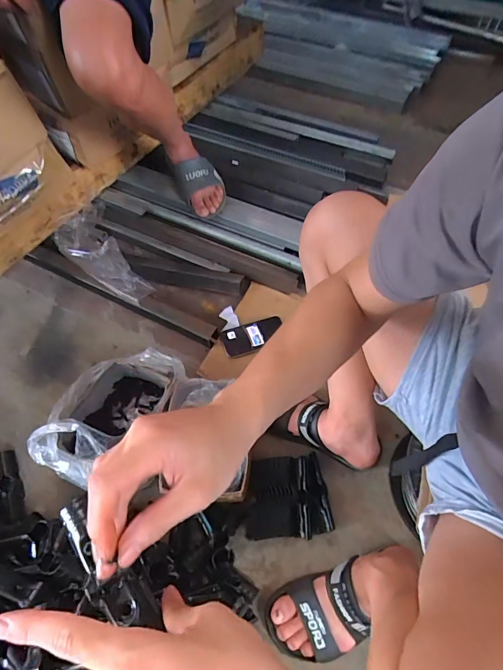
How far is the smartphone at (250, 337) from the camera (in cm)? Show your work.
Opposite edges: (219, 339), (282, 323)
Actual size parallel to the image plane ~ 14.4 cm
Size in pixels = sqrt((282 - 219)**2 + (339 - 323)**2) = 65 px
Focal length ~ 390 px
Distance from the camera = focal length * actual size / size in pixels = 390 * 14.4 / 65 = 86.4 cm
